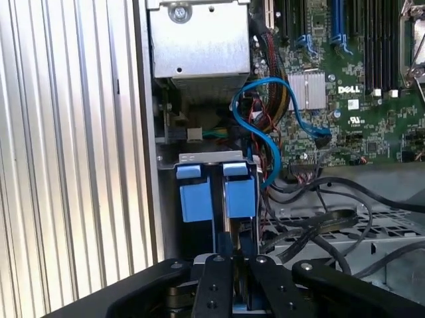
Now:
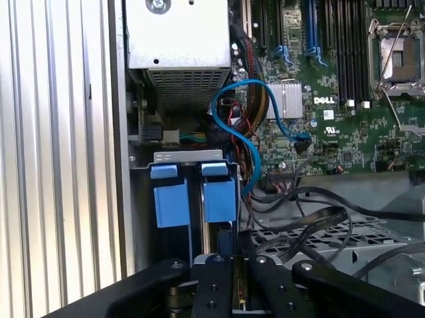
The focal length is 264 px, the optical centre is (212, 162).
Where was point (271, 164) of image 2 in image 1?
[292, 155]
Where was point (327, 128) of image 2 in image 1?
[351, 118]
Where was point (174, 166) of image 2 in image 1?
[198, 167]
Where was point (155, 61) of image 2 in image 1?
[179, 69]
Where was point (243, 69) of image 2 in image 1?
[265, 62]
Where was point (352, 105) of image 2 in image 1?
[378, 94]
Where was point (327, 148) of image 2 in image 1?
[351, 139]
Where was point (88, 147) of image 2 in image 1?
[118, 140]
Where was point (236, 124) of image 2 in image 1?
[258, 118]
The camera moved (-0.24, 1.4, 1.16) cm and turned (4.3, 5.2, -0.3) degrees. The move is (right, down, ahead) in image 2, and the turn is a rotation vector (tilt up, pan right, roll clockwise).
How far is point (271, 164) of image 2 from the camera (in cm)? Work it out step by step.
In image 1: (292, 155)
Lens distortion: small
Corrected for the turn = (292, 155) rotated by (-4.3, -5.2, 0.3) degrees = (267, 175)
Disparity in y = 175 − 164 = 11 px
Pixels from centre = 175 − 162 = 13 px
Depth = (focal length × move down − pixels from centre × move ahead) / disparity = (264 × 1.4 − 13 × 1.16) / 11 = (369.6 − 15.08) / 11 = 354.52 / 11 = 32.2 cm
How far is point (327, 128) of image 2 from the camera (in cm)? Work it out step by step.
In image 1: (351, 118)
Lens distortion: small
Corrected for the turn = (351, 118) rotated by (-4.3, -5.2, 0.3) degrees = (321, 140)
Disparity in y = 140 − 128 = 12 px
Pixels from centre = 140 − 162 = -22 px
Depth = (focal length × move down − pixels from centre × move ahead) / disparity = (264 × 1.4 − (-22) × 1.16) / 12 = (369.6 − (-25.52)) / 12 = 395.12 / 12 = 32.9 cm
